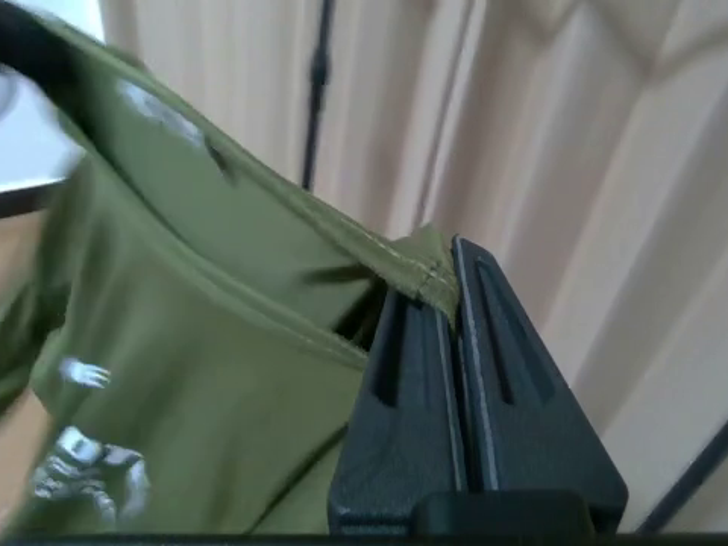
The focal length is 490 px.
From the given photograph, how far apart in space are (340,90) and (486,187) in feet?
1.10

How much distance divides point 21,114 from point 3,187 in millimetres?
253

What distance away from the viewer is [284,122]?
1.01 metres

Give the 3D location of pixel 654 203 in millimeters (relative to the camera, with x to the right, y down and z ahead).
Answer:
(406, -97, 650)

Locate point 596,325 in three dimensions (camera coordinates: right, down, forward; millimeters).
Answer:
(382, 86, 774)

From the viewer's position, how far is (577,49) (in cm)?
62.4

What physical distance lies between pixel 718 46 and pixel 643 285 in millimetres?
329

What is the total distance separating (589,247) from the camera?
2.367 ft

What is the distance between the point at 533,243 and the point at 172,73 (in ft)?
3.00

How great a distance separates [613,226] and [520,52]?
0.929 ft

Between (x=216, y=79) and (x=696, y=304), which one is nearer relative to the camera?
(x=696, y=304)

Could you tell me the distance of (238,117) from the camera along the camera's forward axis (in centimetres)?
109.2

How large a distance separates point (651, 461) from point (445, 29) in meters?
0.80

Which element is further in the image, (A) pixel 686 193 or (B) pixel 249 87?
(B) pixel 249 87

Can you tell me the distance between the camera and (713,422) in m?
0.70

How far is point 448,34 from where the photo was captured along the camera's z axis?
0.75m

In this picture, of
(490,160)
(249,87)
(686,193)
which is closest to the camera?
(686,193)

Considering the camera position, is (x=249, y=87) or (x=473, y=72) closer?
(x=473, y=72)

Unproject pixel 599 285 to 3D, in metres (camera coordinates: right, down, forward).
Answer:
(0.373, 0.021, 0.746)

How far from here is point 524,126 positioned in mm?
722

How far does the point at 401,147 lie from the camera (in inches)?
33.43

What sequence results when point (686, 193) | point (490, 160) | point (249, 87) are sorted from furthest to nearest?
1. point (249, 87)
2. point (490, 160)
3. point (686, 193)

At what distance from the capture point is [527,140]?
72.7 cm
